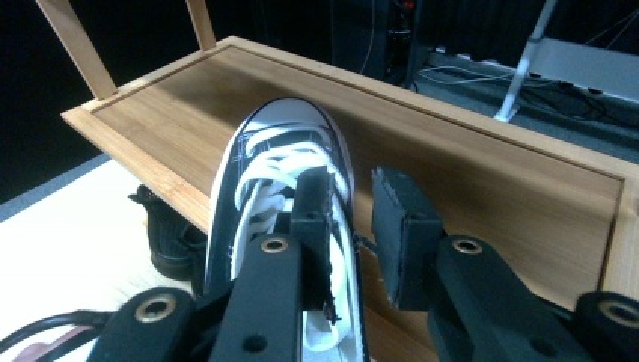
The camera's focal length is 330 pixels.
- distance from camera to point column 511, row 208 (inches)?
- Point column 511, row 208 sits about 8.7in away.
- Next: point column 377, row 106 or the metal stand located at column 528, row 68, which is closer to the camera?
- That would be point column 377, row 106.
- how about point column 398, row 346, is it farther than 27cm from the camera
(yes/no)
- no
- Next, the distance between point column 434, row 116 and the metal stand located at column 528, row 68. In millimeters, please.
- I get 1350mm.
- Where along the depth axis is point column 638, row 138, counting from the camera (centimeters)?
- 146.0cm or so.
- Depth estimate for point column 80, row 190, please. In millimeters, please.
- 519mm or so.
